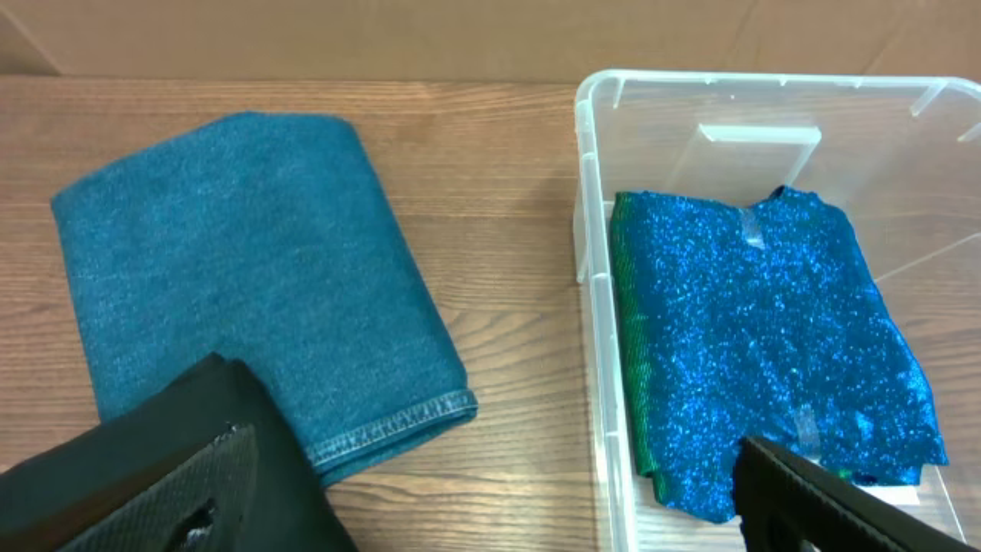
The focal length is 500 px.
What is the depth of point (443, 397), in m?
0.32
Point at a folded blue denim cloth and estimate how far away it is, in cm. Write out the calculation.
Position in the image: (246, 276)
Opposite edges: (93, 381), (404, 241)
Span in pixels = sqrt((404 - 93)^2 + (381 - 241)^2) = 341 px
Actual span: about 22.6 cm
Depth = focal length * actual span / span in pixels = 500 * 22.6 / 341 = 33.1 cm
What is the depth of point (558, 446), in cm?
35.0
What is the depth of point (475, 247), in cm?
42.4
